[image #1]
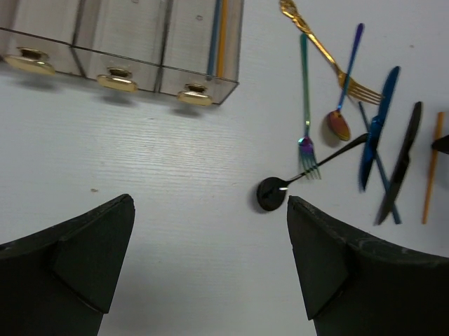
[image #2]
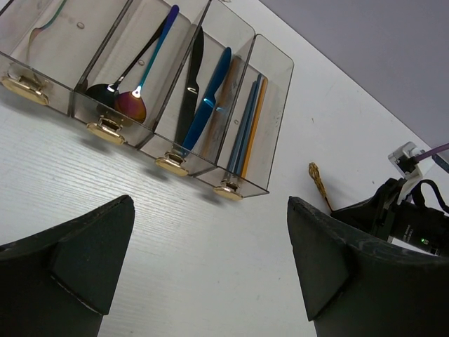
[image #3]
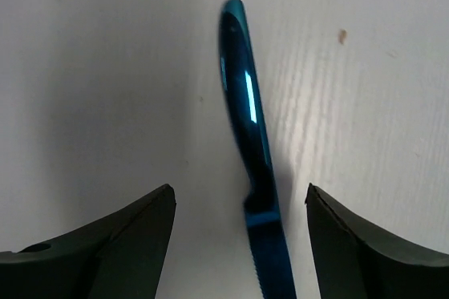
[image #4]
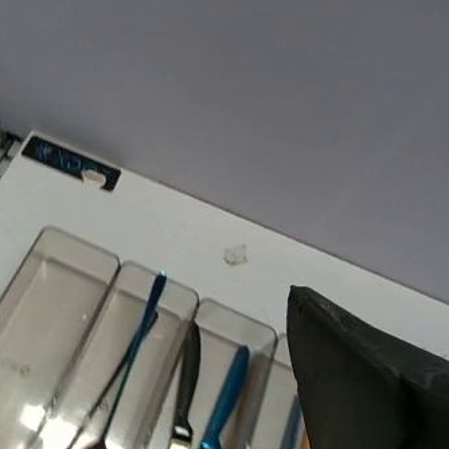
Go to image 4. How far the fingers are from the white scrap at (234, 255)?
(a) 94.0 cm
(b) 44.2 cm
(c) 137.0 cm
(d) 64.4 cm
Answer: b
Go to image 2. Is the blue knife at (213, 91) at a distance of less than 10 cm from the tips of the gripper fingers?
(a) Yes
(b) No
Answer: b
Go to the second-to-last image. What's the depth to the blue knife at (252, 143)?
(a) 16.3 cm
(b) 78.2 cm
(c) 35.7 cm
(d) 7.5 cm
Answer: a
